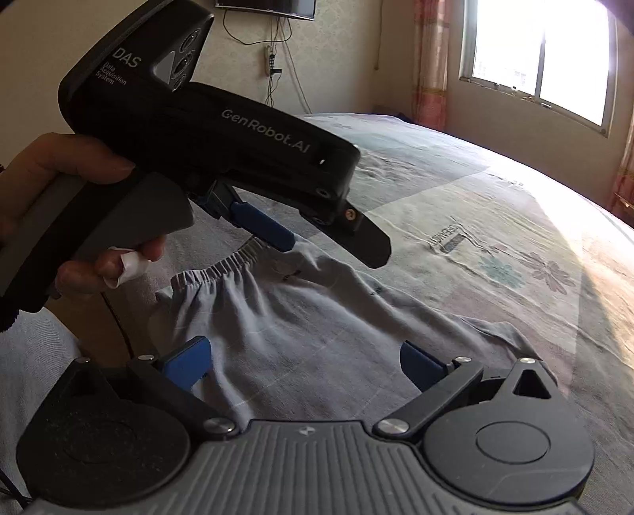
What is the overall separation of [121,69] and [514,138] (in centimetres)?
263.1

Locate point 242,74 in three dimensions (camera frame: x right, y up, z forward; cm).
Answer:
(-39.5, 120.3, 147.1)

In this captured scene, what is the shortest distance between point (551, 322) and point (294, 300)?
302 mm

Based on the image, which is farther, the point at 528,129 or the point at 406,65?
the point at 406,65

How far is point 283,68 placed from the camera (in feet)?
5.333

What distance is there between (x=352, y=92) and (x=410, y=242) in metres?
2.300

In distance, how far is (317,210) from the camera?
0.111 metres

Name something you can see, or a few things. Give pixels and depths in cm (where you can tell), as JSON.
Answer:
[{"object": "waistband", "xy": [222, 265], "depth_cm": 25.4}, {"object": "garment", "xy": [309, 329], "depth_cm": 22.2}, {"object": "window", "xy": [543, 59]}]

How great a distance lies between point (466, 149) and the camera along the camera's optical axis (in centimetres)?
107.6

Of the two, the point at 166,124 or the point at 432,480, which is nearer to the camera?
the point at 432,480

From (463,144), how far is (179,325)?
148.5cm

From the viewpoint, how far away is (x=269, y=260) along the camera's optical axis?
0.270m

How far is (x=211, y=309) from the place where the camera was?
228 millimetres

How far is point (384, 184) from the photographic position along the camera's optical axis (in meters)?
0.530

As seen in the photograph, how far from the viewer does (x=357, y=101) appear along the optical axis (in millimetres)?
2223

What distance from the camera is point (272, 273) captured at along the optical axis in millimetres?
264

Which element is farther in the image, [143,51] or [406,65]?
[406,65]

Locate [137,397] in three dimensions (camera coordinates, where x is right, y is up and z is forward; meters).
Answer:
(-0.052, -0.038, 0.073)
